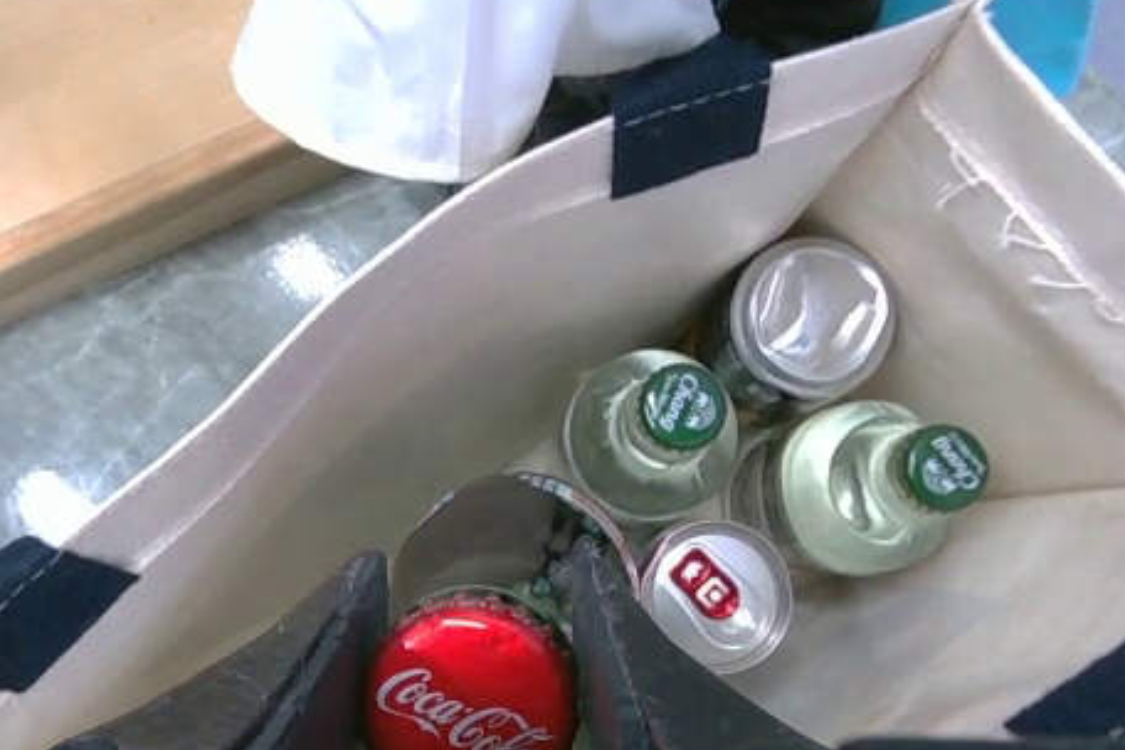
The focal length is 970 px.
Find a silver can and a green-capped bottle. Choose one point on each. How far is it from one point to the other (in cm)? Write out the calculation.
Silver can: pixel (716, 583), depth ≈ 32.5 cm
Green-capped bottle: pixel (857, 489), depth ≈ 33.4 cm
Difference in the image plane ≈ 5.9 cm
Depth difference = 33.4 - 32.5 = 0.9 cm
Straight-line distance = sqrt(difference in the image plane^2 + depth difference^2) = sqrt(5.9^2 + 0.9^2) = 6.0 cm
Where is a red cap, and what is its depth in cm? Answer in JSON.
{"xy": [469, 724], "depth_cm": 11.8}
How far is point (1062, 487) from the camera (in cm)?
31.0
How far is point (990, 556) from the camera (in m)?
0.323
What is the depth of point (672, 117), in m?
0.216
